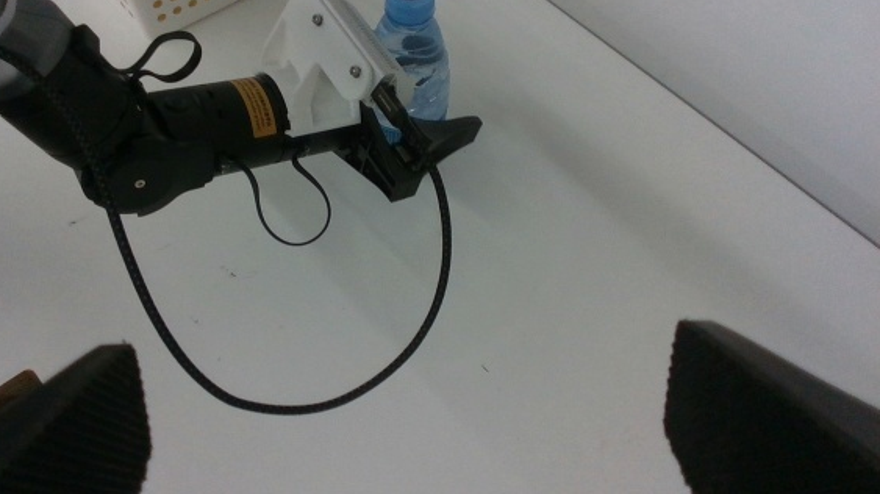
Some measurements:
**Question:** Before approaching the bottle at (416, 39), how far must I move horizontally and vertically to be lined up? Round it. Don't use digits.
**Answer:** two centimetres right, two centimetres up

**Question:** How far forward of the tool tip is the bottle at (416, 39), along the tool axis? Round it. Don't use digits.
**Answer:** thirty-eight centimetres

